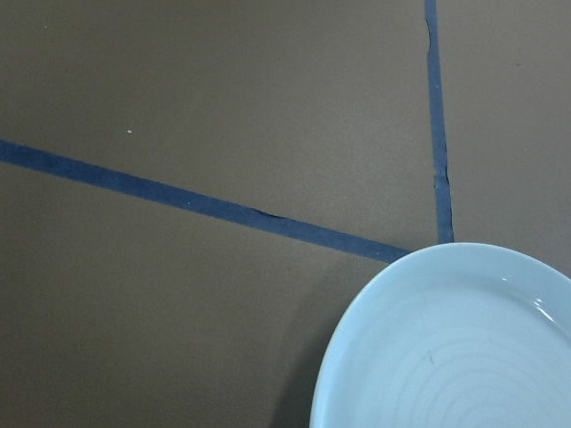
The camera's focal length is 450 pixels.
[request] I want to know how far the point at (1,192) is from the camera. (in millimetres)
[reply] The point at (1,192) sits about 183 mm away.
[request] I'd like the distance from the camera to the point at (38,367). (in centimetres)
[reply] Roughly 16.0 cm from the viewpoint.
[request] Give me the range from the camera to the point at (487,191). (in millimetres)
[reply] Estimated at 270 mm.
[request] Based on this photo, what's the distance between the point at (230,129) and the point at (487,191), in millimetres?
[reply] Around 158 mm.
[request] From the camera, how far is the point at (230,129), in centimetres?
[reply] Roughly 23.3 cm.
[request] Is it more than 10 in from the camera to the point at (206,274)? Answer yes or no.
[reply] no
